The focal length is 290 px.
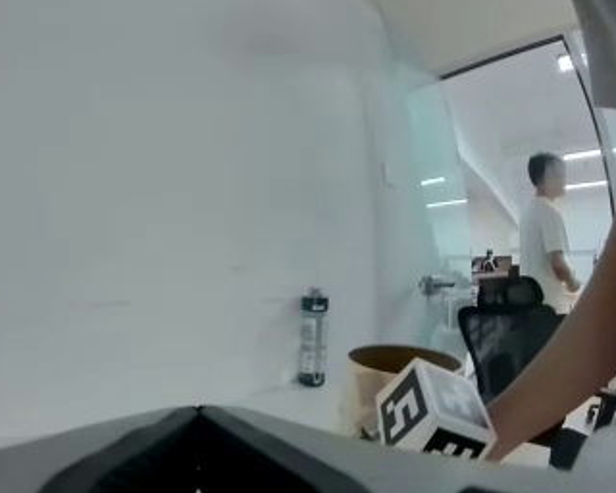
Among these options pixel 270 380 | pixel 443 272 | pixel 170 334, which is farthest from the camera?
pixel 443 272

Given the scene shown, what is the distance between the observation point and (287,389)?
0.72 m

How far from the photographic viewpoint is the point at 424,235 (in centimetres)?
143.8

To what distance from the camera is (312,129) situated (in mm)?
908

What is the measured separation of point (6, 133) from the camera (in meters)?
0.31

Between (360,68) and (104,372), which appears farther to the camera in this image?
(360,68)

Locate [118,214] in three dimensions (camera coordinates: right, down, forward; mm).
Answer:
(-348, -67, 464)

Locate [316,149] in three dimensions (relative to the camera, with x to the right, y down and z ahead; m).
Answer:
(0.035, -0.296, 0.909)

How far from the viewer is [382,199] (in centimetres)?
116.9

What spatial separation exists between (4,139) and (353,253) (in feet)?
3.19

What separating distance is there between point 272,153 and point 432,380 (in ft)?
2.23

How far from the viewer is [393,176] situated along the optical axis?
1.26 m

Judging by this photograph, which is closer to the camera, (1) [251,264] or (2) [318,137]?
(1) [251,264]

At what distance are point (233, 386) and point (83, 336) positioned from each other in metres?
0.37

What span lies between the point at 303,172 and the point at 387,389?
69.0 centimetres

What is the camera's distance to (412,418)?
0.20 metres

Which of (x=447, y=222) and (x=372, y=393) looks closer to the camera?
(x=372, y=393)

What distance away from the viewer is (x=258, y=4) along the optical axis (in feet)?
2.71

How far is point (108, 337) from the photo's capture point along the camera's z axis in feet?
1.41

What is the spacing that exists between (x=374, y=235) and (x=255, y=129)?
0.58 meters

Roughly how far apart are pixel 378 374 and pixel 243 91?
28.31 inches

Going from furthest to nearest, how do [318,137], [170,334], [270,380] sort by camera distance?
[318,137] → [270,380] → [170,334]

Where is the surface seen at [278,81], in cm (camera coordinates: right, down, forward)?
(-6.2, -49.1, 82.8)
